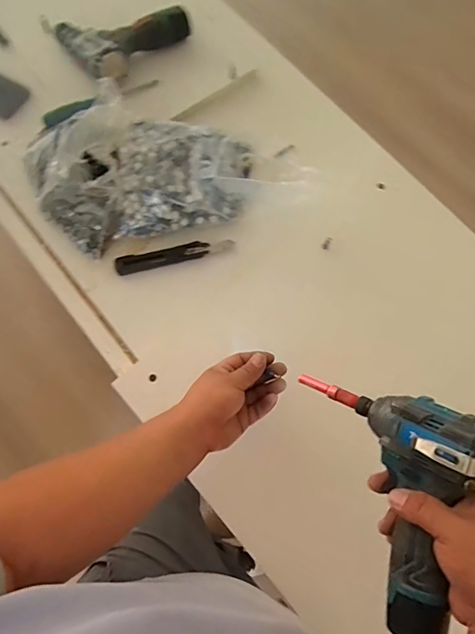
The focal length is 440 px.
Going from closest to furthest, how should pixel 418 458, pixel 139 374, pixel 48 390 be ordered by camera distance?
pixel 418 458
pixel 139 374
pixel 48 390

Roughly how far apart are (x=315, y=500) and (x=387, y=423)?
0.35 metres

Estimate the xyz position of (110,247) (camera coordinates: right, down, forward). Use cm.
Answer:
(-20.6, -11.2, 70.4)

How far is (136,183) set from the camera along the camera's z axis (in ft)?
2.25

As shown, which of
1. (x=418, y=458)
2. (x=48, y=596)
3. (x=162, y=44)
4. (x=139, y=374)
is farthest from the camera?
(x=162, y=44)

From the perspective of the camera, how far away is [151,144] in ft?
2.32

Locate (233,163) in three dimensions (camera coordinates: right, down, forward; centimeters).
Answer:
(-0.7, -25.8, 73.2)

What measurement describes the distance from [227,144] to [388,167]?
295mm

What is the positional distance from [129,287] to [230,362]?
235mm

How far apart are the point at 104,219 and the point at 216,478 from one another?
17.93 inches

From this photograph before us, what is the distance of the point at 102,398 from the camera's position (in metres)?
2.06

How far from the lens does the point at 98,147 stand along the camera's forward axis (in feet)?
2.14

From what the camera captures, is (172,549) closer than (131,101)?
Yes

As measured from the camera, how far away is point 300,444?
731 mm

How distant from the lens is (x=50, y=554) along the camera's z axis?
371 mm

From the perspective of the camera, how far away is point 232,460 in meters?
0.73

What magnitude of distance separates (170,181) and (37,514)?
50.2cm

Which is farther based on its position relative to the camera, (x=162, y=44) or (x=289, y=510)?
(x=162, y=44)

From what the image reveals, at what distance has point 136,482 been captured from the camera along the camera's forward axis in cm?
42.8

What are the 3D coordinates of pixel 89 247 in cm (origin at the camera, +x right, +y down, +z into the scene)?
(-23.5, -11.1, 69.4)

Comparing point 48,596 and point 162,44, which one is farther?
point 162,44

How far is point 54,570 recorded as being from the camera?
14.82 inches

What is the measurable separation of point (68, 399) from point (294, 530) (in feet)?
5.25
